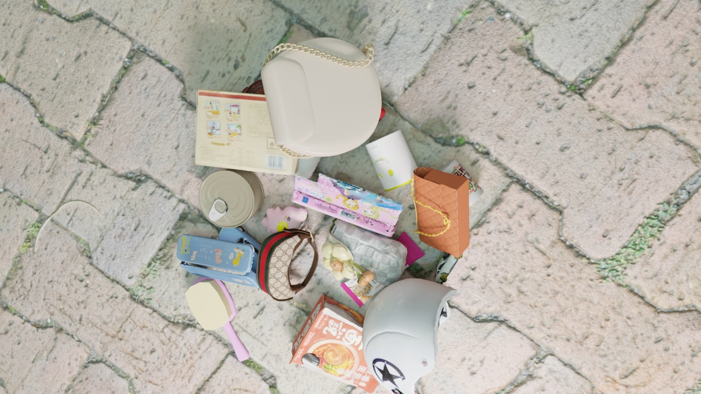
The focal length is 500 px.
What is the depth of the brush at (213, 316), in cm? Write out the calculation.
Edges: (201, 277), (240, 361)
Physical span parallel to the image plane: about 22.3 cm
Apparent span = sqrt((240 - 201)^2 + (361 - 277)^2) = 93 px
Distance from the camera = focal length * physical span / apparent span = 500 * 22.3 / 93 = 119.9 cm
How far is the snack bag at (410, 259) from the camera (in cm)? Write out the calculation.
Edges: (350, 297), (415, 243)
Physical span parallel to the image plane: about 18.9 cm
Apparent span = sqrt((415 - 350)^2 + (297 - 243)^2) = 85 px
Distance from the camera = focal length * physical span / apparent span = 500 * 18.9 / 85 = 111.2 cm
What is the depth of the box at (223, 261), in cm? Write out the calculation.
Edges: (177, 243), (257, 259)
Physical span parallel to the image plane: about 18.3 cm
Apparent span = sqrt((257 - 177)^2 + (259 - 243)^2) = 82 px
Distance from the camera = focal length * physical span / apparent span = 500 * 18.3 / 82 = 111.6 cm
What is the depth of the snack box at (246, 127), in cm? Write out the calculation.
Edges: (194, 159), (297, 159)
Physical span parallel to the image plane: about 20.8 cm
Apparent span = 297 - 194 = 103 px
Distance from the camera = focal length * physical span / apparent span = 500 * 20.8 / 103 = 101.0 cm
